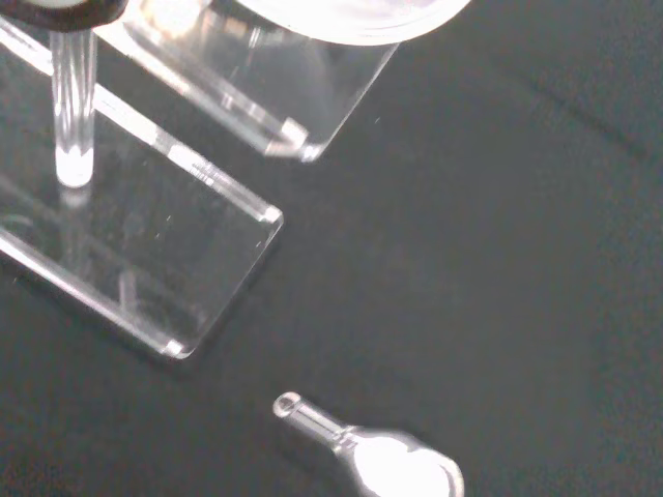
(1) What's the camera depth reading for the spot at pixel (464, 210)? Roughly is fine.
Solution: The spot at pixel (464, 210) sits about 41 cm away.
(2) does the camera sit more than 80 cm from the spot at pixel (438, 99)
True or false?
Solution: False.
(3) Quick one: how much further out is the spot at pixel (369, 172) than the spot at pixel (89, 434)? Roughly is fine.
Solution: Around 11 cm deeper.
(4) depth from camera for the spot at pixel (282, 312)
Roughly is fine.
Solution: The spot at pixel (282, 312) sits about 34 cm away.
(5) What's the distance from my viewpoint to the spot at pixel (348, 478)? Roughly is fine.
Solution: 32 cm from the camera.
(6) dist the spot at pixel (369, 172) to the spot at pixel (282, 312)? Roughly is fine.
Solution: It's about 11 cm.
